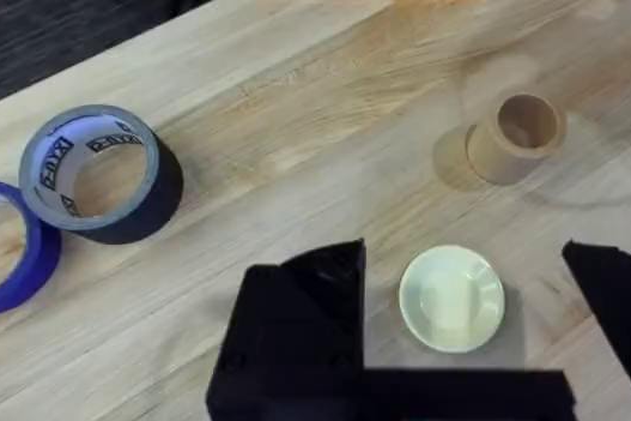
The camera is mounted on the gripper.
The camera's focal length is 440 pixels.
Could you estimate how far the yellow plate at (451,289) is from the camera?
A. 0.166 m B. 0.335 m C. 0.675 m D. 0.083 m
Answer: B.
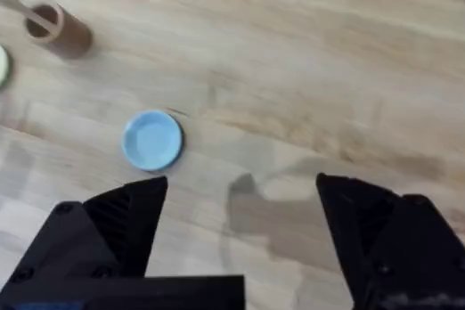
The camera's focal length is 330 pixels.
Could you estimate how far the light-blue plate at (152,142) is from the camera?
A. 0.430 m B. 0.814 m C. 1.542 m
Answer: A.
